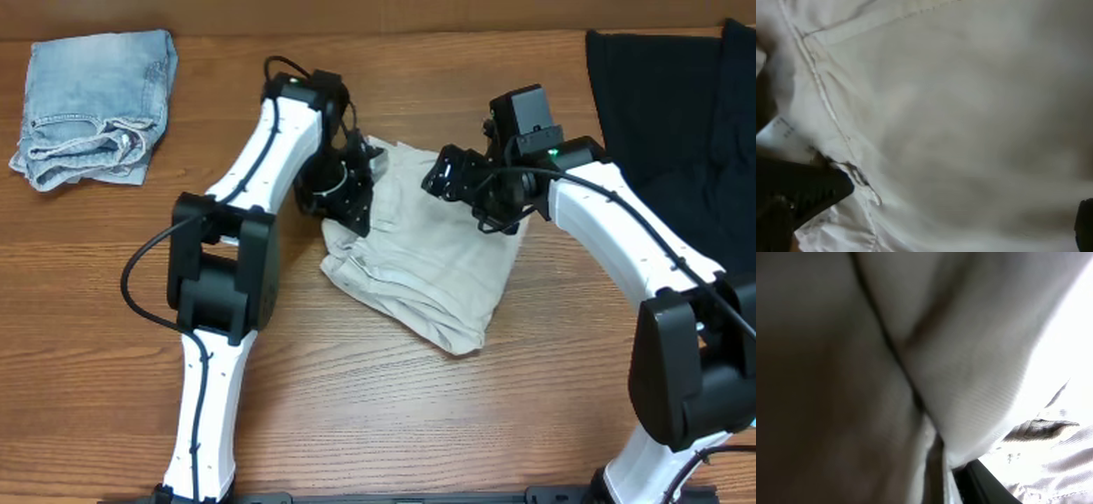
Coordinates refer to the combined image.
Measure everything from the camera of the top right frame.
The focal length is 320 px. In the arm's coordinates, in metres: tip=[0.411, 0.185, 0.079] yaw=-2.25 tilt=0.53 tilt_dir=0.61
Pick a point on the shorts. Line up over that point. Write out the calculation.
Shorts: pixel (1015, 90)
Going straight down, the gripper lands at: (1010, 128)
Offset right in the image ≈ 0.000 m
Offset up in the image ≈ 0.019 m
Image right, in the arm's axes = (cos(yaw), sin(yaw)) = (cos(-2.25), sin(-2.25)) = (-0.628, -0.778)
Image up, in the arm's axes = (-sin(yaw), cos(yaw)) = (0.778, -0.628)
Move = offset right * image right + offset up * image up = 0.000 * (-0.628, -0.778) + 0.019 * (0.778, -0.628) = (0.015, -0.012) m
Target = tip + move = (0.411, 0.185) + (0.015, -0.012) = (0.426, 0.173) m
Distance to move = sqrt(0.015^2 + (-0.012)^2) = 0.019 m
Already lined up (within 0.02 m)? 0.019 < 0.02, so yes
